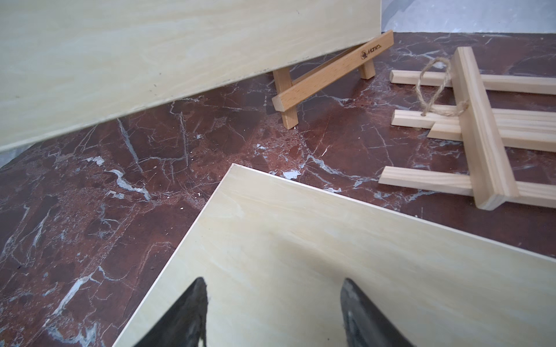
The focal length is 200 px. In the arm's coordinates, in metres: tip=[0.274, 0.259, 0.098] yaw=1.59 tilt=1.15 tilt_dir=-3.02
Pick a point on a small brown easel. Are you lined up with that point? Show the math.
Small brown easel: at (330, 75)
Going straight down, the gripper lands at: (293, 308)
Gap right in the picture ~ 0.069 m
Gap up in the picture ~ 0.234 m
Picture right, in the arm's axes = (cos(yaw), sin(yaw)) = (cos(1.59), sin(1.59)) = (-0.019, 1.000)
Picture up, in the arm's axes = (-sin(yaw), cos(yaw)) = (-1.000, -0.019)
Move = gap right * picture right + gap up * picture up = 0.069 * (-0.019, 1.000) + 0.234 * (-1.000, -0.019) = (-0.235, 0.065) m
Goal = tip + move = (0.274, 0.259) + (-0.235, 0.065) = (0.039, 0.324) m
Distance to move = sqrt((-0.235)**2 + 0.065**2) = 0.244 m
Lined up (within 0.02 m)? 0.244 >= 0.02, so no
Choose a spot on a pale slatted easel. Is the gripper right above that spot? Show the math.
Pale slatted easel: at (481, 120)
Going straight down, the gripper lands at: (293, 308)
Gap right in the picture ~ 0.193 m
Gap up in the picture ~ 0.137 m
Picture right, in the arm's axes = (cos(yaw), sin(yaw)) = (cos(1.59), sin(1.59)) = (-0.019, 1.000)
Picture up, in the arm's axes = (-sin(yaw), cos(yaw)) = (-1.000, -0.019)
Move = gap right * picture right + gap up * picture up = 0.193 * (-0.019, 1.000) + 0.137 * (-1.000, -0.019) = (-0.141, 0.190) m
Goal = tip + move = (0.274, 0.259) + (-0.141, 0.190) = (0.133, 0.449) m
Distance to move = sqrt((-0.141)**2 + 0.190**2) = 0.237 m
Lined up (within 0.02 m)? 0.237 >= 0.02, so no
